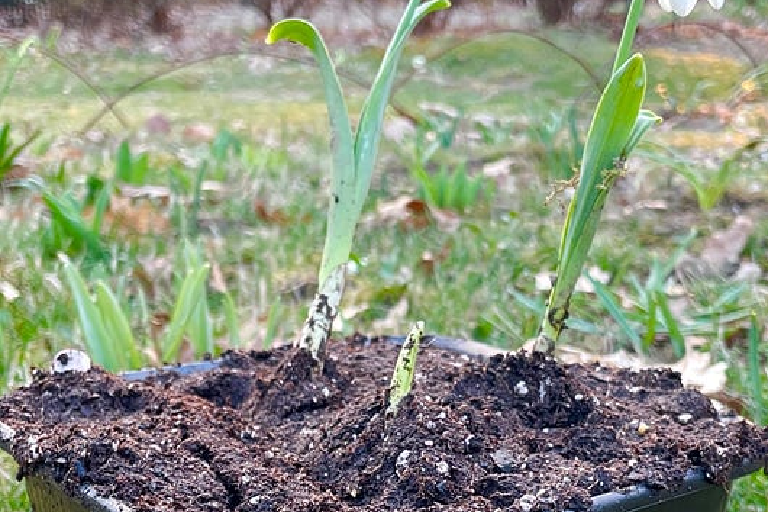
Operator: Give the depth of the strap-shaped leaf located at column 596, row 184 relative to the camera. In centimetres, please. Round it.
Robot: Seen from the camera, the strap-shaped leaf located at column 596, row 184 lies at a depth of 34 centimetres.
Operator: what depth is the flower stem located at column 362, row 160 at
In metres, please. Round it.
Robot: The depth of the flower stem located at column 362, row 160 is 0.36 metres.
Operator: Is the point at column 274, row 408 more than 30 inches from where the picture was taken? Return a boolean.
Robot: false
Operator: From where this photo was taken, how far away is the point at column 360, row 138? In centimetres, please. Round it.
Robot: The point at column 360, row 138 lies at roughly 35 centimetres from the camera.
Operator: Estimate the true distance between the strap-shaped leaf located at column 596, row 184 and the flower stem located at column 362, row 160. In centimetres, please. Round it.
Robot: The direct distance between the strap-shaped leaf located at column 596, row 184 and the flower stem located at column 362, row 160 works out to 5 centimetres.
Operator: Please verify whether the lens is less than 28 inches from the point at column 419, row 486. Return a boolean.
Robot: true
